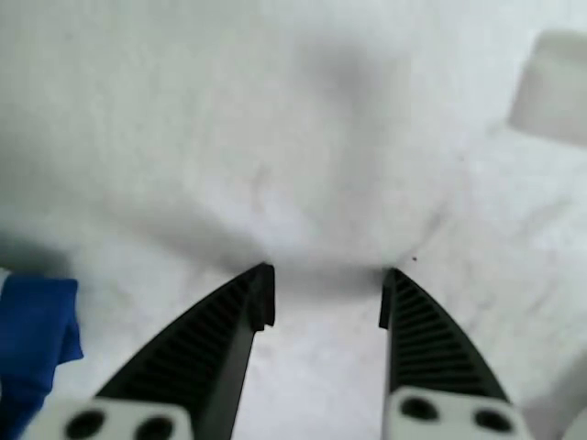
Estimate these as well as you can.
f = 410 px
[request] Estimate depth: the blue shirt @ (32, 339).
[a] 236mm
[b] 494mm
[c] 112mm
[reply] c
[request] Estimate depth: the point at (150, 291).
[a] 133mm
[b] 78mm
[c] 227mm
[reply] a
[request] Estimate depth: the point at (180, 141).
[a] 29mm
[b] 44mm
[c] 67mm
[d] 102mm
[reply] d
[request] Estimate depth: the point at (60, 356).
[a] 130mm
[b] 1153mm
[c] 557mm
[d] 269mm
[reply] a
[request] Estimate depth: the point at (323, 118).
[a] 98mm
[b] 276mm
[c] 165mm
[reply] a
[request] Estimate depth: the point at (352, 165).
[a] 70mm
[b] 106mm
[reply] b
